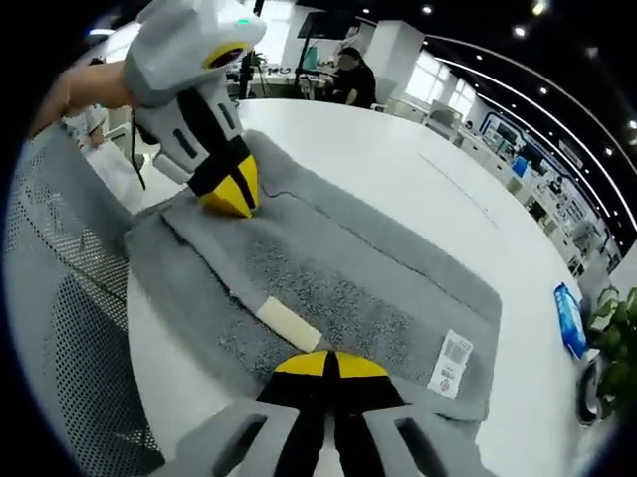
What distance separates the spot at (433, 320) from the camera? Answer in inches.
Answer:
5.5 in
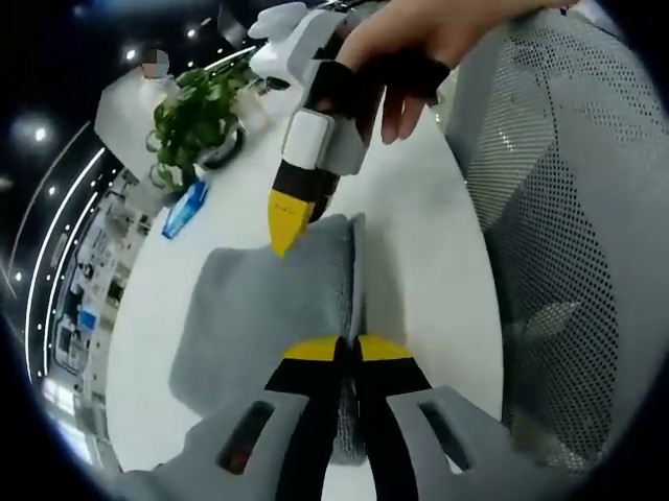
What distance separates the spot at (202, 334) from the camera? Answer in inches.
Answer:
6.3 in
